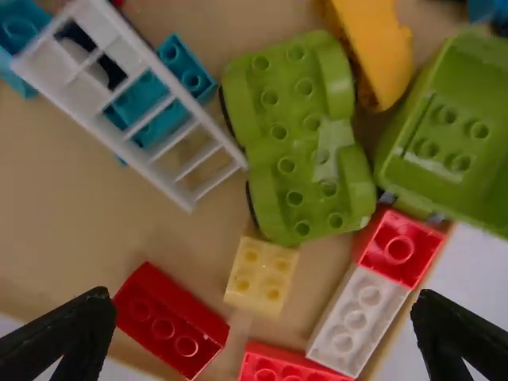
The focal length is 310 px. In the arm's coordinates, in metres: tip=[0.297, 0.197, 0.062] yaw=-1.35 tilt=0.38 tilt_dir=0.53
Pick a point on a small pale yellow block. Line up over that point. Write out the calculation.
Small pale yellow block: at (262, 275)
Spot straight below the gripper: (278, 246)
Offset right in the image ≈ -0.009 m
Offset up in the image ≈ -0.016 m
Image right, in the arm's axes = (cos(yaw), sin(yaw)) = (cos(-1.35), sin(-1.35)) = (0.219, -0.976)
Image up, in the arm's axes = (-sin(yaw), cos(yaw)) = (0.976, 0.219)
Move = offset right × image right + offset up × image up = -0.009 × (0.219, -0.976) + (-0.016) × (0.976, 0.219) = (-0.018, 0.005) m
New position = tip + move = (0.297, 0.197) + (-0.018, 0.005) = (0.279, 0.202) m
Length of the move = √((-0.018)² + 0.005²) = 0.019 m
Lined up to begin with (within 0.02 m)? 0.019 < 0.02, so yes
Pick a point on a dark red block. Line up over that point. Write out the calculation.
Dark red block: at (171, 321)
Spot straight below the gripper: (278, 246)
Offset right in the image ≈ -0.059 m
Offset up in the image ≈ -0.044 m
Image right, in the arm's axes = (cos(yaw), sin(yaw)) = (cos(-1.35), sin(-1.35)) = (0.219, -0.976)
Image up, in the arm's axes = (-sin(yaw), cos(yaw)) = (0.976, 0.219)
Move = offset right × image right + offset up × image up = -0.059 × (0.219, -0.976) + (-0.044) × (0.976, 0.219) = (-0.056, 0.048) m
New position = tip + move = (0.297, 0.197) + (-0.056, 0.048) = (0.241, 0.245) m
Length of the move = √((-0.056)² + 0.048²) = 0.074 m
Lined up to begin with (within 0.02 m)? 0.074 ≥ 0.02, so no
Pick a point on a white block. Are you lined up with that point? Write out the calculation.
White block: at (347, 321)
Spot straight below the gripper: (278, 246)
Offset right in the image ≈ 0.039 m
Offset up in the image ≈ -0.046 m
Image right, in the arm's axes = (cos(yaw), sin(yaw)) = (cos(-1.35), sin(-1.35)) = (0.219, -0.976)
Image up, in the arm's axes = (-sin(yaw), cos(yaw)) = (0.976, 0.219)
Move = offset right × image right + offset up × image up = 0.039 × (0.219, -0.976) + (-0.046) × (0.976, 0.219) = (-0.036, -0.048) m
New position = tip + move = (0.297, 0.197) + (-0.036, -0.048) = (0.261, 0.149) m
Length of the move = √((-0.036)² + (-0.048)²) = 0.060 m
Lined up (within 0.02 m)? 0.060 ≥ 0.02, so no
